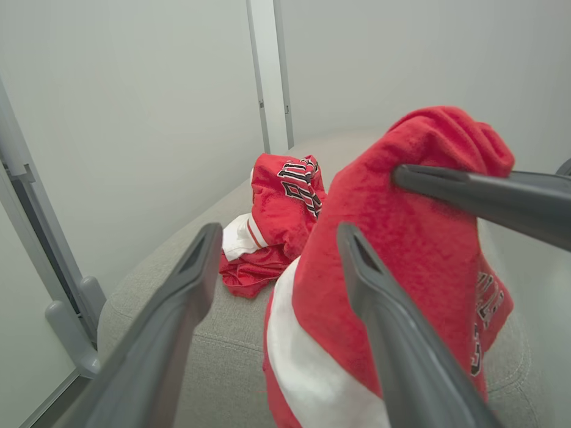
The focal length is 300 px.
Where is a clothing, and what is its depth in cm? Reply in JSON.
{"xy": [265, 235], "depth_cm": 35.4}
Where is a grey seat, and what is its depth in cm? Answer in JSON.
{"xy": [222, 409], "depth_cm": 32.8}
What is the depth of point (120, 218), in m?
0.727
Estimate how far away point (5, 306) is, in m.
0.502
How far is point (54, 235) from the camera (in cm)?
58.2
